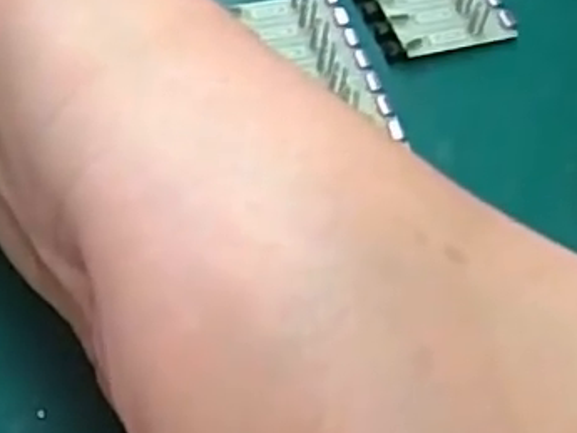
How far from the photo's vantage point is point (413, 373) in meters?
0.093

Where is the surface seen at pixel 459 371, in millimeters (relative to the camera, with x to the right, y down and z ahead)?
(17, 15, 94)

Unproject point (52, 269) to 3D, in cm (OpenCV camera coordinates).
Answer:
(-3.3, 0.7, 12.8)

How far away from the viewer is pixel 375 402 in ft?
0.300

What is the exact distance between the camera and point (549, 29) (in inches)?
10.54

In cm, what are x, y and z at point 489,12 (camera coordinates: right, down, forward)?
(5.4, -5.5, 25.2)

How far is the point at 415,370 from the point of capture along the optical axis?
0.093 metres

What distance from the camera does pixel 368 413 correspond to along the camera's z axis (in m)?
0.091

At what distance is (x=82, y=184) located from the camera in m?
0.109

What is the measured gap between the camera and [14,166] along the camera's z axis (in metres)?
0.128

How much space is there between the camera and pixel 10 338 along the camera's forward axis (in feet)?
0.636

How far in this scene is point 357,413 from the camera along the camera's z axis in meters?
0.091
